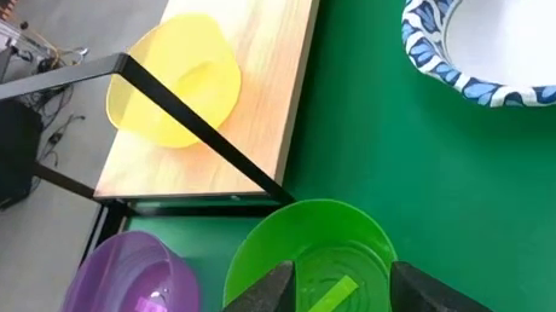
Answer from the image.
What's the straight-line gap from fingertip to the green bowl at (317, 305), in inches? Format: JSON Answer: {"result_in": 6.9}
